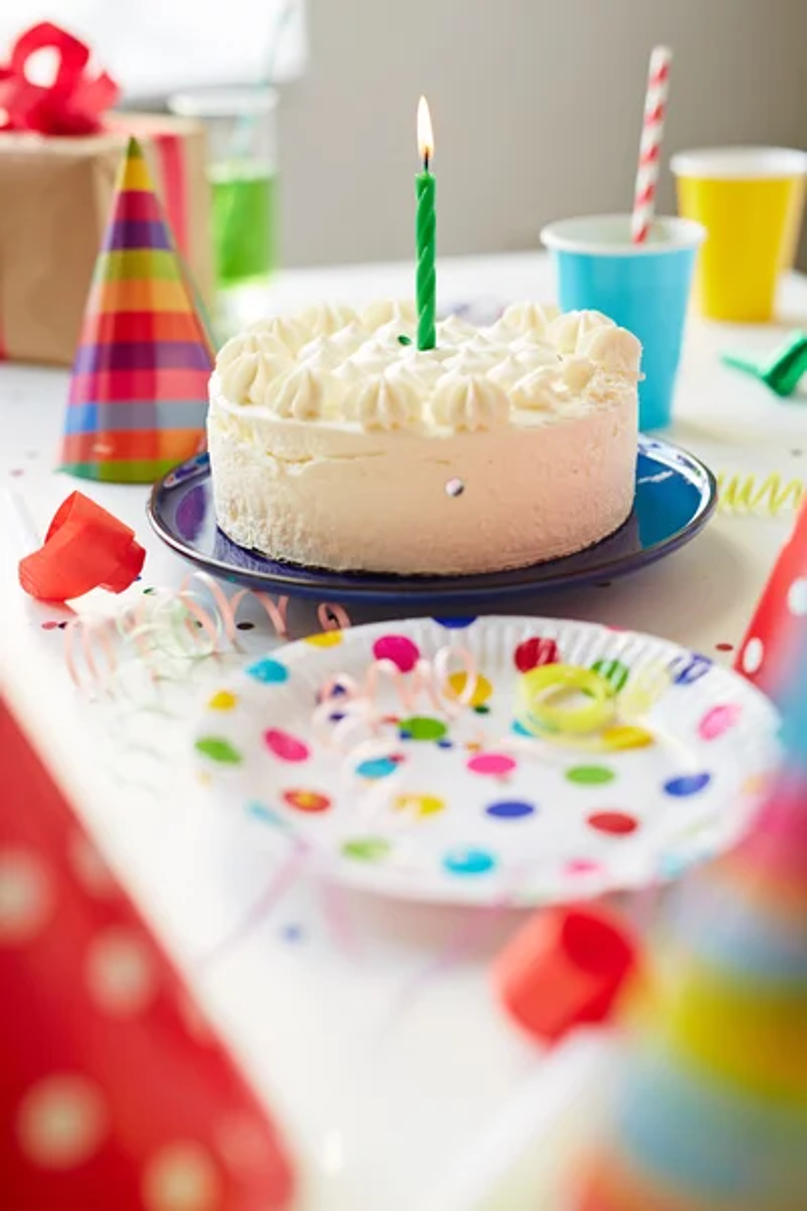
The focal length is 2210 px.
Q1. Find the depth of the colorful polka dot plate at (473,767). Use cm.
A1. Approximately 85.7 centimetres

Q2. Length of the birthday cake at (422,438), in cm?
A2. Approximately 19.1 centimetres

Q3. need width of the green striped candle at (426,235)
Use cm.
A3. Approximately 0.8 centimetres

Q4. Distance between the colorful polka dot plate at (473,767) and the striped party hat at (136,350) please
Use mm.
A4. Approximately 435 millimetres

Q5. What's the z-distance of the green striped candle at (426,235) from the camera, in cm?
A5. Approximately 103.4 centimetres

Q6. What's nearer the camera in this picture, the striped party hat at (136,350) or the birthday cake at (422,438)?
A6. The birthday cake

